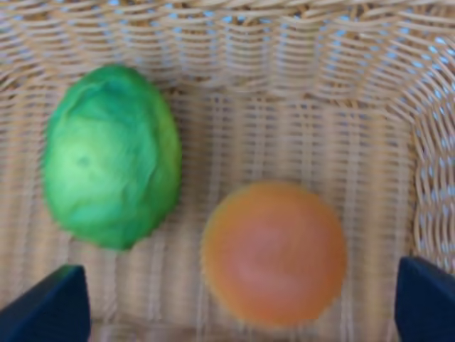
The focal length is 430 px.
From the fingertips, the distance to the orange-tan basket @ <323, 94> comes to 0.147 meters.
